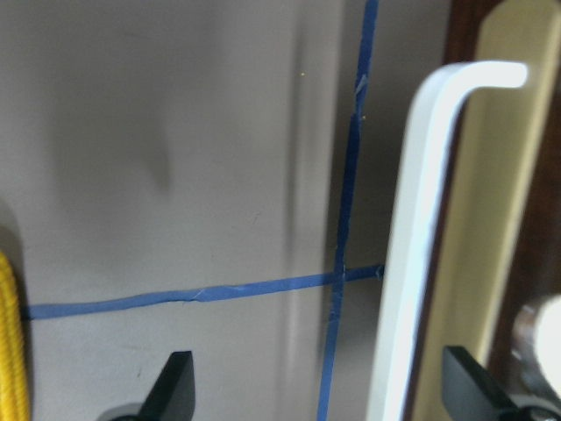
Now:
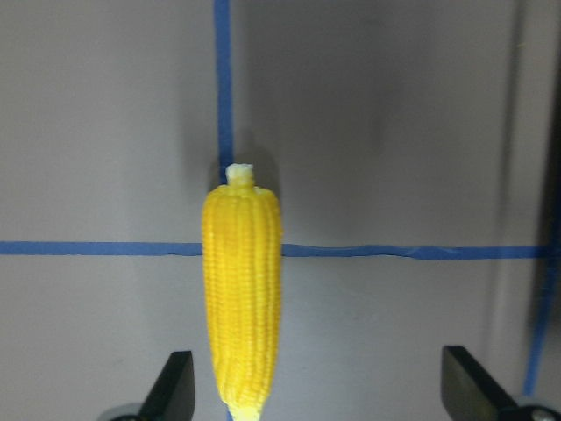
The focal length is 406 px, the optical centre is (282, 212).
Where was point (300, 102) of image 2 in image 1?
[38, 130]
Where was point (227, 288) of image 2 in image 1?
out of view
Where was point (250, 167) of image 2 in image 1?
out of view
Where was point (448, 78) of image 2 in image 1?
[224, 108]
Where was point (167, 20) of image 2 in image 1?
out of view
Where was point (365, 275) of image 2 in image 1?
[146, 327]
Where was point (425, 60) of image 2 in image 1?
[197, 87]
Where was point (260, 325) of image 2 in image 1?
out of view
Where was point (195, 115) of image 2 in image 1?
out of view
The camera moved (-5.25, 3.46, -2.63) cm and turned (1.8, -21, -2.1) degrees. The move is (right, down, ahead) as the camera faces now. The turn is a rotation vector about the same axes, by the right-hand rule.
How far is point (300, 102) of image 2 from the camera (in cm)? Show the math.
Match in image 1: (38, 130)
Lens distortion: small
Without the rotation = (38, 130) rotated by (-1.8, 21, 2.1) degrees = (214, 148)
Shift in x = 214 - 300 = -86 px
Pixels from centre = 214 - 282 = -68 px
Depth = (focal length · move right - pixels from centre · move ahead) / shift = (406 · (-5.25) - (-68) · (-2.63)) / (-86) = (-2131.5 - 178.84) / (-86) = -2310.34 / (-86) = 26.9 cm
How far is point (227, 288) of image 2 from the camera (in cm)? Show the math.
Match in image 1: out of view, so can't triangulate
Estimated depth ≈ 25.0 cm
